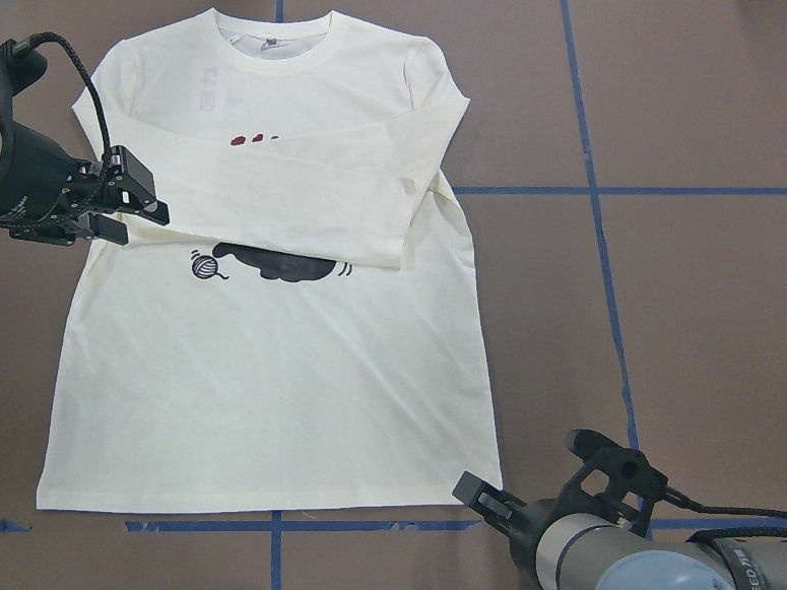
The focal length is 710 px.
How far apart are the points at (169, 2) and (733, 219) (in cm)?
80.1
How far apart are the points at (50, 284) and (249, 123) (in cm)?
32.5
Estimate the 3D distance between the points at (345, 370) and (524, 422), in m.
0.208
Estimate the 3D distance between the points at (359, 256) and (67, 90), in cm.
44.9
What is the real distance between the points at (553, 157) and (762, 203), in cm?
26.3
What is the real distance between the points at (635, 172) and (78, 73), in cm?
74.5
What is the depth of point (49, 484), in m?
0.762
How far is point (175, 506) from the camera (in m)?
0.763
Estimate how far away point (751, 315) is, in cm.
85.1
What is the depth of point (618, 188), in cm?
90.2
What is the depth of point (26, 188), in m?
0.528
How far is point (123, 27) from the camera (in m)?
0.983
